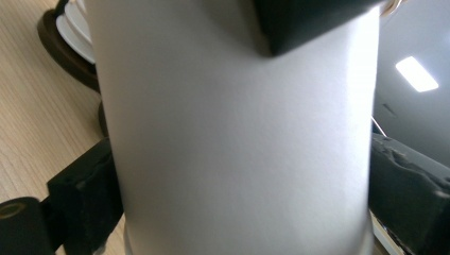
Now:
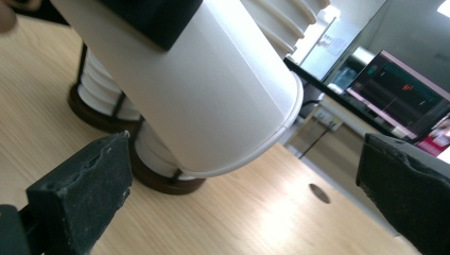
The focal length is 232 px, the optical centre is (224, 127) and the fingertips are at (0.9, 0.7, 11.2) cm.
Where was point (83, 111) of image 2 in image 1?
[55, 43]
